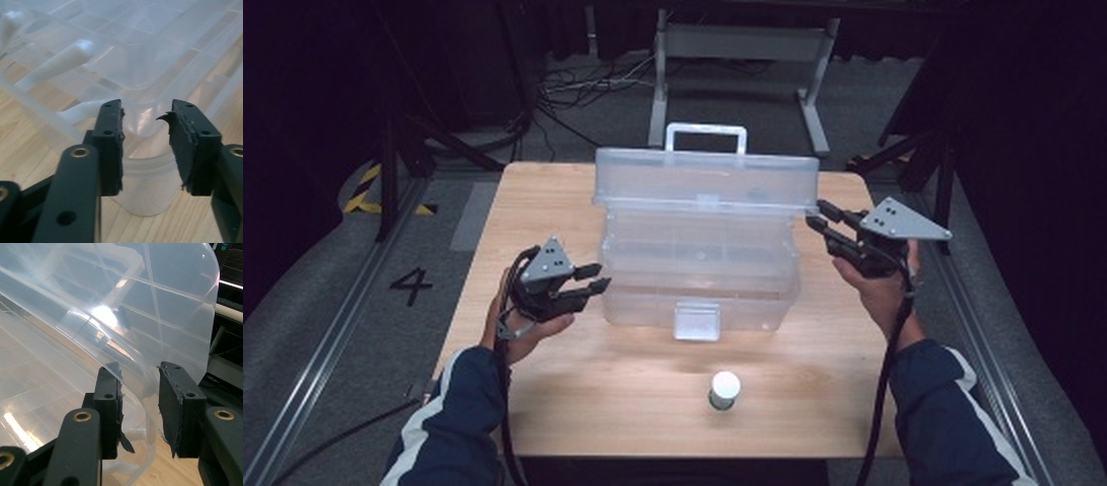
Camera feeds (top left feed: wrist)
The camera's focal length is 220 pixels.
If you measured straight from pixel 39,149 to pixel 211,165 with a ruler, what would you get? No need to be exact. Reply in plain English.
Measured in 3D, the distance from pixel 39,149 to pixel 211,165 is 22 cm.
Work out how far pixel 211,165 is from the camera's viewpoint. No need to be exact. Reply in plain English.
Pixel 211,165 has a depth from the camera of 8 cm.
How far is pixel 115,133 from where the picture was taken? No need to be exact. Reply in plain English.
Seen from the camera, pixel 115,133 lies at a depth of 8 cm.
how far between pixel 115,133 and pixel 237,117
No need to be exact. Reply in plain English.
Between pixel 115,133 and pixel 237,117, the distance is 22 cm.
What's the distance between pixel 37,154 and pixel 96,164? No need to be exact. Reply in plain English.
Going straight from pixel 37,154 to pixel 96,164 covers 20 cm.
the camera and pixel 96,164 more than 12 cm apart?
nope
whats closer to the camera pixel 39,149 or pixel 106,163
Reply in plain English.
Of the two, pixel 39,149 and pixel 106,163, the one nearest the camera is pixel 106,163.
